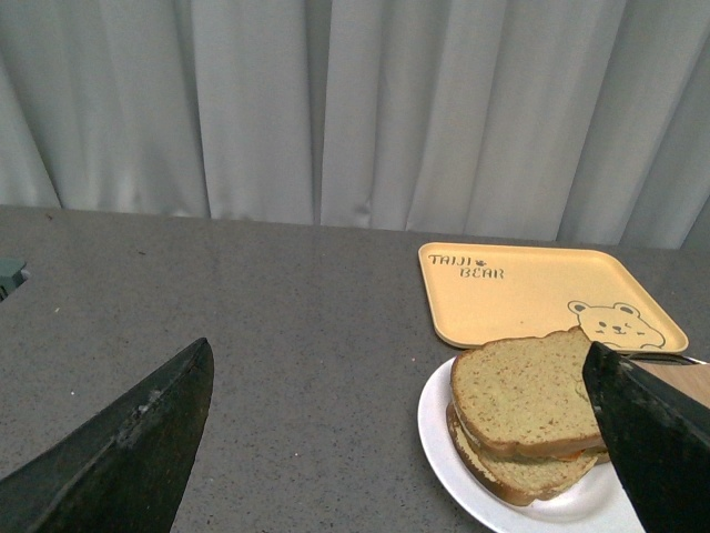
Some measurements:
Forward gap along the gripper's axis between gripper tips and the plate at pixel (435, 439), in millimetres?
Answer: 176 millimetres ahead.
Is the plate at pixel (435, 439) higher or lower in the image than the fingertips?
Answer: The plate at pixel (435, 439) is lower in the image.
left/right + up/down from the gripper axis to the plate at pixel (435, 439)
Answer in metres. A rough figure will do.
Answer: You'd move 0.06 metres to the right and 0.24 metres down.
